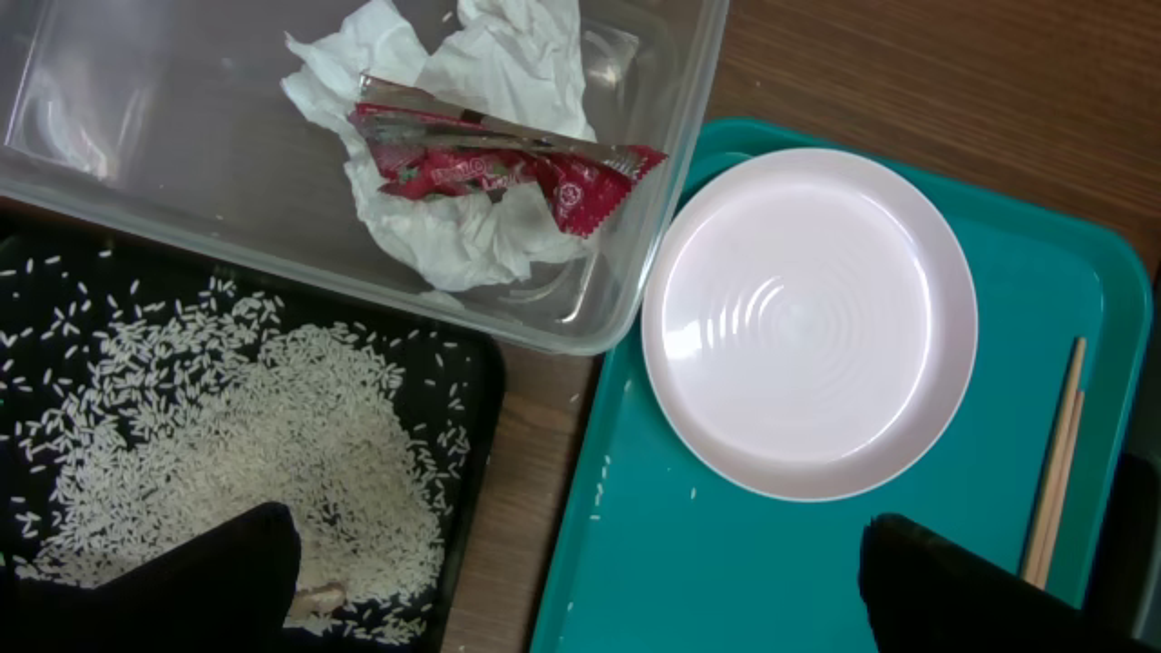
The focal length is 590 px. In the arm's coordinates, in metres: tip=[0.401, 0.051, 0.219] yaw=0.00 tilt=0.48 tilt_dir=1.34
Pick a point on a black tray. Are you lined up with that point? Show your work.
Black tray: at (171, 271)
Going straight down, the gripper lands at: (531, 396)
Error right in the image ~ -0.182 m
Error up in the image ~ 0.063 m
Image right, in the arm's axes = (cos(yaw), sin(yaw)) = (cos(0.00), sin(0.00)) = (1.000, 0.000)
Image up, in the arm's axes = (-sin(yaw), cos(yaw)) = (0.000, 1.000)
Move = error right * image right + error up * image up = -0.182 * (1.000, 0.000) + 0.063 * (0.000, 1.000) = (-0.182, 0.063) m
Goal = tip + move = (0.401, 0.051) + (-0.182, 0.063) = (0.219, 0.114) m
Distance to move = sqrt((-0.182)**2 + 0.063**2) = 0.193 m
Lined up (within 0.02 m)? 0.193 >= 0.02, so no
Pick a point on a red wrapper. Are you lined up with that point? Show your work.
Red wrapper: at (454, 153)
Going straight down, the gripper lands at: (531, 396)
Error right in the image ~ -0.036 m
Error up in the image ~ 0.110 m
Image right, in the arm's axes = (cos(yaw), sin(yaw)) = (cos(0.00), sin(0.00)) = (1.000, 0.000)
Image up, in the arm's axes = (-sin(yaw), cos(yaw)) = (0.000, 1.000)
Move = error right * image right + error up * image up = -0.036 * (1.000, 0.000) + 0.110 * (0.000, 1.000) = (-0.036, 0.110) m
Goal = tip + move = (0.401, 0.051) + (-0.036, 0.110) = (0.365, 0.161) m
Distance to move = sqrt((-0.036)**2 + 0.110**2) = 0.116 m
Lined up (within 0.02 m)? 0.116 >= 0.02, so no
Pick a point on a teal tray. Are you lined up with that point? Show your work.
Teal tray: at (715, 570)
Going straight down, the gripper lands at: (531, 396)
Error right in the image ~ 0.103 m
Error up in the image ~ -0.097 m
Image right, in the arm's axes = (cos(yaw), sin(yaw)) = (cos(0.00), sin(0.00)) = (1.000, 0.000)
Image up, in the arm's axes = (-sin(yaw), cos(yaw)) = (0.000, 1.000)
Move = error right * image right + error up * image up = 0.103 * (1.000, 0.000) + (-0.097) * (0.000, 1.000) = (0.103, -0.097) m
Goal = tip + move = (0.401, 0.051) + (0.103, -0.097) = (0.504, -0.046) m
Distance to move = sqrt(0.103**2 + (-0.097)**2) = 0.141 m
Lined up (within 0.02 m)? 0.141 >= 0.02, so no
